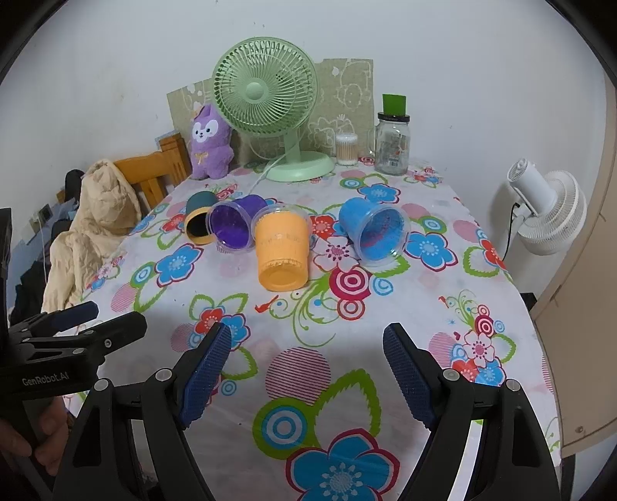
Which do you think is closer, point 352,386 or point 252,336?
point 352,386

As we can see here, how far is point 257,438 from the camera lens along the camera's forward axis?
153mm

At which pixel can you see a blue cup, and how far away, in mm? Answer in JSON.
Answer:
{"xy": [376, 231], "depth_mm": 316}

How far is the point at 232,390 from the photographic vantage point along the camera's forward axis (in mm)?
188

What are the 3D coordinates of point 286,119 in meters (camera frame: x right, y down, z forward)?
(-0.038, -0.274, 0.391)

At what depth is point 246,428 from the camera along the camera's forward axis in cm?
16.0

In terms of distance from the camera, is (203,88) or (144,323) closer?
(144,323)

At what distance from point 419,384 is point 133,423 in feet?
0.85

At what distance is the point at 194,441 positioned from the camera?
5.82 inches

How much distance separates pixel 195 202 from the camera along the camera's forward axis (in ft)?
1.18

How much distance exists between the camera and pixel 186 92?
499 millimetres

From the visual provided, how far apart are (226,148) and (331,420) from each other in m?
0.63

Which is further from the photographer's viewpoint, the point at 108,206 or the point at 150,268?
the point at 108,206

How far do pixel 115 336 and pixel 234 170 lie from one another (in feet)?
1.96

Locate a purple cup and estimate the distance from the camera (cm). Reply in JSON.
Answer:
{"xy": [234, 224], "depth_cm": 36.5}

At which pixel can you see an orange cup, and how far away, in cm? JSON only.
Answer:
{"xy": [284, 253], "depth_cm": 24.3}

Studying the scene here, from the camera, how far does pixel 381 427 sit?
5.96 inches

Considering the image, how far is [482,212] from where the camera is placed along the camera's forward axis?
64.6 centimetres

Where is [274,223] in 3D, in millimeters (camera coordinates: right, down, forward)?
(-36, -45, 261)

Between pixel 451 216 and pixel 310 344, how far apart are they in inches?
12.95
